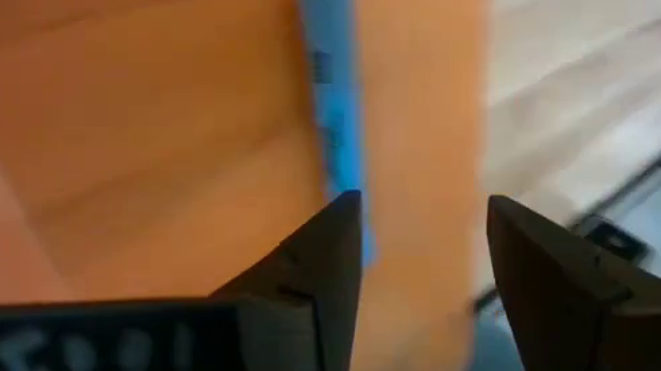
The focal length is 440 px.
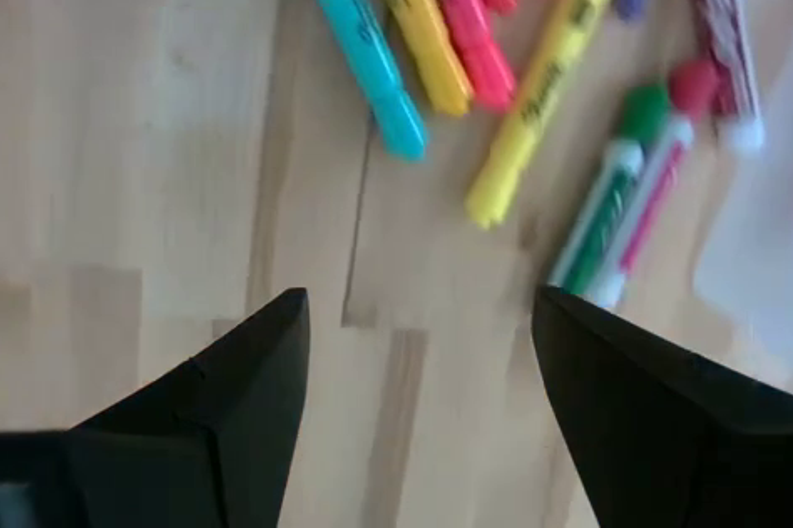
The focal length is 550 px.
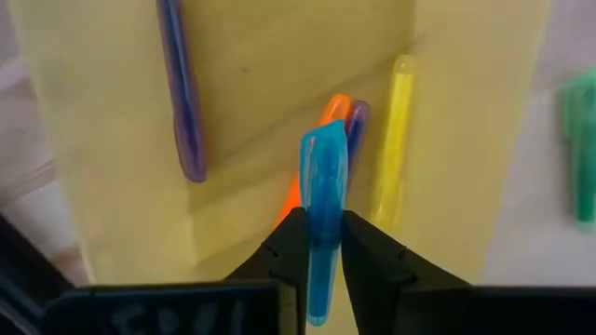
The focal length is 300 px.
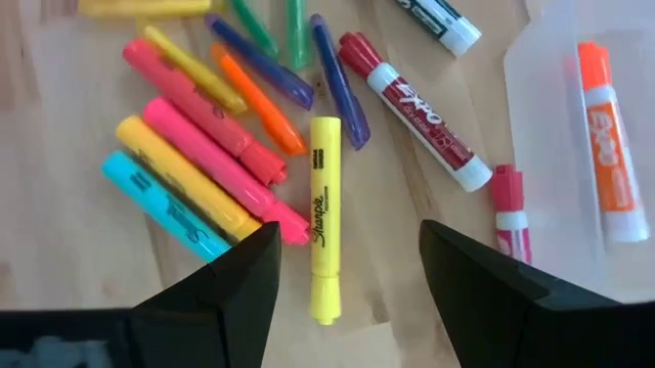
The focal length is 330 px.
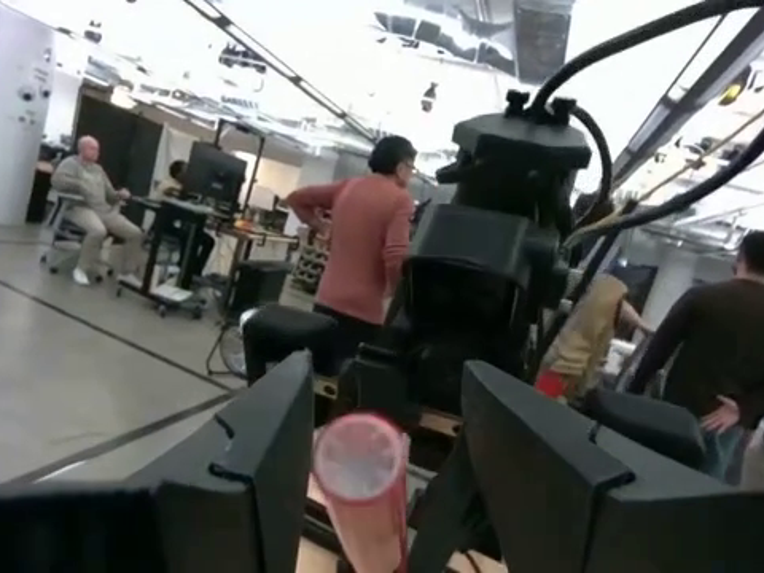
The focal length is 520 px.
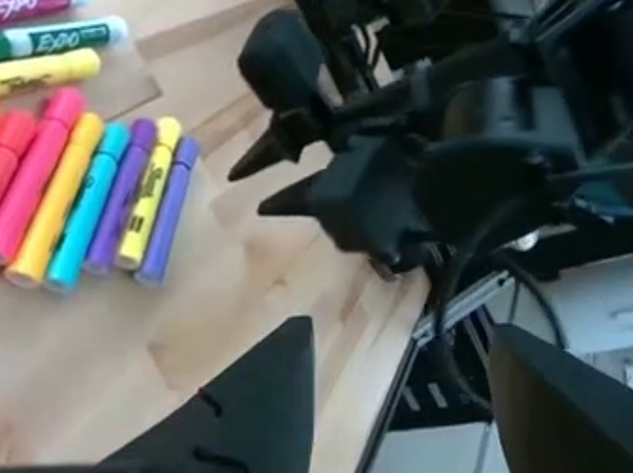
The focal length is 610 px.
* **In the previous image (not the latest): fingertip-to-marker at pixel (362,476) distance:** 0.9 inches
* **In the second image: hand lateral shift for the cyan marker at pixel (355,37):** left 0.8 inches
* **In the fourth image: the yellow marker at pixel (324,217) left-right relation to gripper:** left
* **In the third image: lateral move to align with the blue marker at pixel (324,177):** left 0.1 inches
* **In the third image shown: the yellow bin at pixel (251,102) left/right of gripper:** left
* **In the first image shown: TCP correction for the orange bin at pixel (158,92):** left 3.2 inches and up 0.9 inches
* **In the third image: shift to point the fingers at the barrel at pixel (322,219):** left 0.1 inches and up 0.3 inches
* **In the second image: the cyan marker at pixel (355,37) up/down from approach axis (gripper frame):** up 1.9 inches
